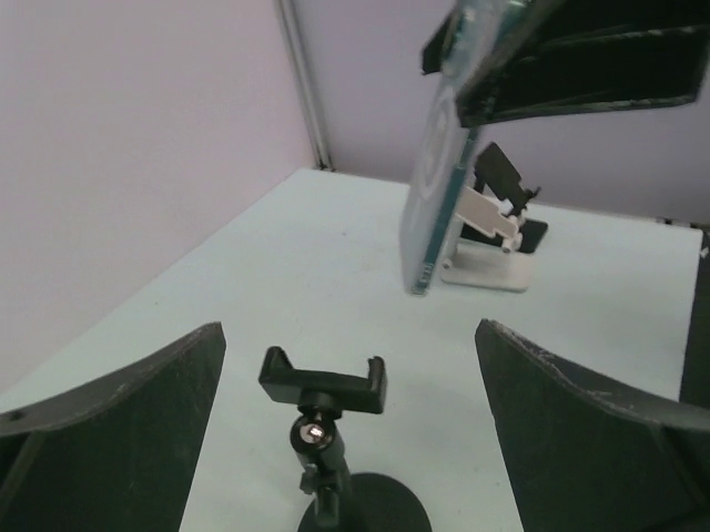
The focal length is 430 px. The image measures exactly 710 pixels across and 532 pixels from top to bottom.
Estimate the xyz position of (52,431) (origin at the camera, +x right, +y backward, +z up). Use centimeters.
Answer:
(-4.5, -6.3, -2.4)

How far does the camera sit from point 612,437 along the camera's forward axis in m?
0.07

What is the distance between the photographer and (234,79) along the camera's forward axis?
737 mm

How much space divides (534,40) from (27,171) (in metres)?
0.60

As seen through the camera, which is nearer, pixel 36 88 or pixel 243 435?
pixel 243 435

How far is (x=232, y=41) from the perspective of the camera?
71.6 centimetres

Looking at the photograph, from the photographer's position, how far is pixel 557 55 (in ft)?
0.50

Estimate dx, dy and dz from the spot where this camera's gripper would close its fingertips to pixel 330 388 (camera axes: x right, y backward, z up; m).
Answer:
(-0.014, -0.096, -0.050)

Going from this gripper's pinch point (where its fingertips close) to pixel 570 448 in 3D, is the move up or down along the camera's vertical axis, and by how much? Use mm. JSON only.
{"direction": "down", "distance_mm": 17}

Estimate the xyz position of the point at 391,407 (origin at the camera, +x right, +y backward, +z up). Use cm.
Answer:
(3.3, -44.7, -14.2)

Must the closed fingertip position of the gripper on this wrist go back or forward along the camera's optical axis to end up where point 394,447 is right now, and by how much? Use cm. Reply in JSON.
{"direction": "forward", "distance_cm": 26.4}

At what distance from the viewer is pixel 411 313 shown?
0.54 m

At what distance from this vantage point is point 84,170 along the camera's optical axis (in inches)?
22.79

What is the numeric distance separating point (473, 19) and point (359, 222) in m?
0.54

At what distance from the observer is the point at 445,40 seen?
22.0 centimetres

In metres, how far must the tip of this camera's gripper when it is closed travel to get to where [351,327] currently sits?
0.40

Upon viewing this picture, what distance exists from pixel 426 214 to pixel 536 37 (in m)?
0.09

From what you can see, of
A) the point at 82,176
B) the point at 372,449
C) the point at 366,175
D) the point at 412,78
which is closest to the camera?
the point at 372,449

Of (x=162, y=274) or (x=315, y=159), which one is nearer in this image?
(x=162, y=274)

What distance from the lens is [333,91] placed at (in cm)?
85.2

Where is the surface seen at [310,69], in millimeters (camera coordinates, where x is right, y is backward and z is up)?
(-96, -846, 393)

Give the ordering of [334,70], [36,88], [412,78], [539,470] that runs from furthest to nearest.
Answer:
[334,70]
[412,78]
[36,88]
[539,470]

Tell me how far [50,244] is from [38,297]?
0.238 feet

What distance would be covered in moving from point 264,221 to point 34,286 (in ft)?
1.16

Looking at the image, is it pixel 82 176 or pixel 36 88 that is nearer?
pixel 36 88

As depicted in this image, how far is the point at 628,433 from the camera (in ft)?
0.22

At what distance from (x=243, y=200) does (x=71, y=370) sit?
0.40 m
